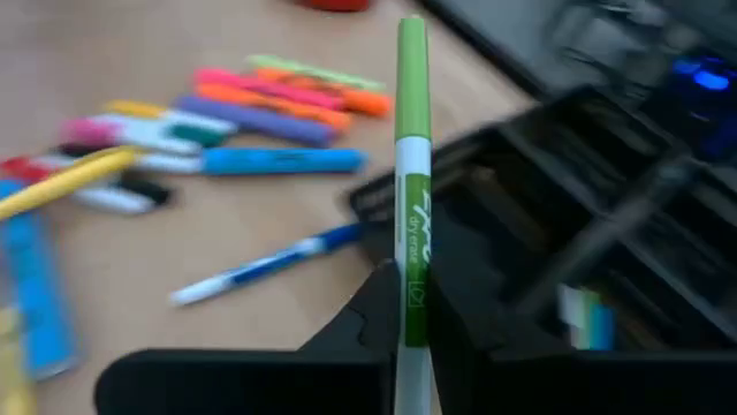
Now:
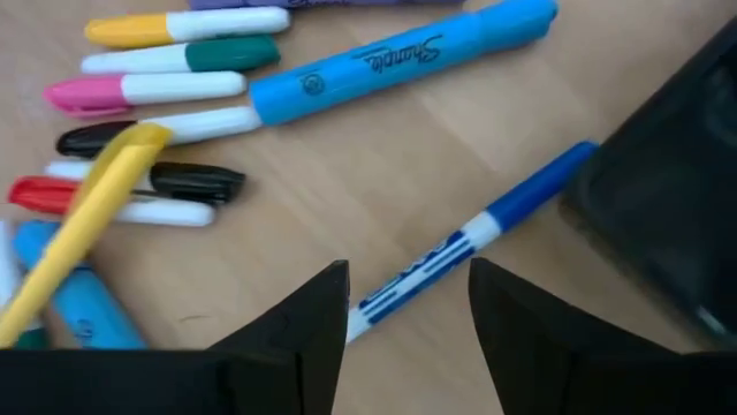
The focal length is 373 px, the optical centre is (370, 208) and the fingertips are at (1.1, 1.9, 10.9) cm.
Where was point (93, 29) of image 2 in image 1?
[114, 103]
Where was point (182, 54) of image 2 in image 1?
[167, 127]
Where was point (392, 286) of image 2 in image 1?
[251, 263]
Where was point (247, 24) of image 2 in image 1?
[213, 125]
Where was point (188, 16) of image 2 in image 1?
[179, 113]
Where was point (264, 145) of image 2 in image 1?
[196, 184]
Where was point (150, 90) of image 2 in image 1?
[138, 138]
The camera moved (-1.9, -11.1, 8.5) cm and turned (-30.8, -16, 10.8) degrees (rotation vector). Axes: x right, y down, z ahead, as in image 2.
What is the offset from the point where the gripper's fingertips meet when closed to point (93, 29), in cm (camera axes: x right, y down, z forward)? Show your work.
Match in image 1: (114, 103)
Lens distortion: small
Corrected for the turn = (114, 103) rotated by (30.8, 16, -10.8) degrees = (160, -79)
Disparity in y = -79 - 29 = -108 px
Pixels from centre = -79 - 208 = -287 px
Depth = (focal length · move down - pixels from centre · move ahead) / disparity = (373 · (-11.1) - (-287) · 8.5) / (-108) = (-4140.3 - (-2439.5)) / (-108) = -1700.8 / (-108) = 15.7 cm
Right of the camera ≈ -11.8 cm
Down from the camera ≈ -7.7 cm
From the fingertips = (right, down, depth) - fingertips = (-11.8, -7.7, 15.7) - (1.1, 1.9, 10.9) = (-12.9, -9.6, 4.8) cm
Between the fingers? no
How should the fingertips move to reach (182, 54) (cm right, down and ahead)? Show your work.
Match in image 1: (167, 127)
Lens distortion: small
Corrected for the turn = (167, 127) rotated by (30.8, 16, -10.8) degrees = (220, -67)
Disparity in y = -67 - 54 = -121 px
Pixels from centre = -67 - 208 = -275 px
Depth = (focal length · move down - pixels from centre · move ahead) / disparity = (373 · (-11.1) - (-275) · 8.5) / (-121) = (-4140.3 - (-2337.5)) / (-121) = -1802.8 / (-121) = 14.9 cm
Right of the camera = (x - centre x) · depth / focal length = (182 - 370) · 14.9 / 373 = -7.5 cm
Down from the camera = (y - centre y) · depth / focal length = (54 - 208) · 14.9 / 373 = -6.2 cm
From the fingertips = (right, down, depth) - fingertips = (-7.5, -6.2, 14.9) - (1.1, 1.9, 10.9) = (-8.6, -8.1, 4.0) cm
Between the fingers? no
